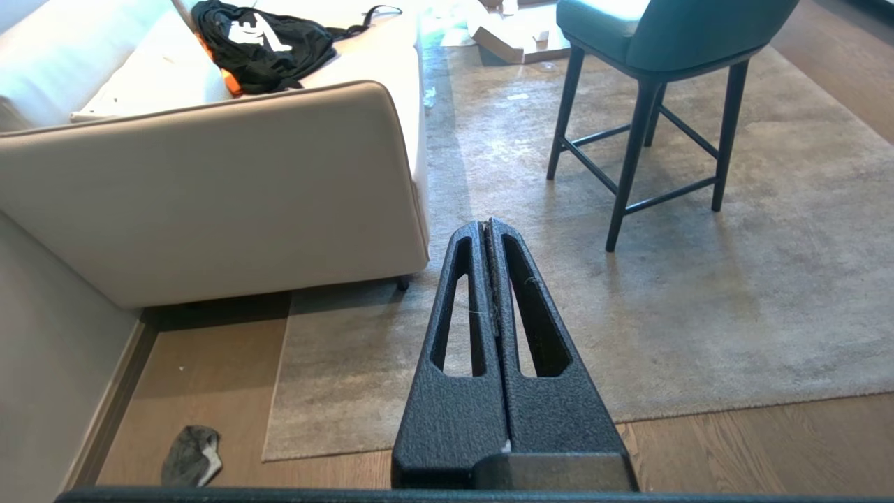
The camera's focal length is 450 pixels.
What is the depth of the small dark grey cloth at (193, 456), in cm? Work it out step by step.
Actual span ≈ 11.7 cm
Edges: (167, 456), (217, 456)
Span in pixels = 217 − 167 = 50 px
Distance = focal length × actual span ÷ span in pixels = 450 × 11.7 ÷ 50 = 105.3 cm
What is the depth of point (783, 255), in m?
1.26
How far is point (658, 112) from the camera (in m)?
1.48
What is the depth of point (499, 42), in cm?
203.9
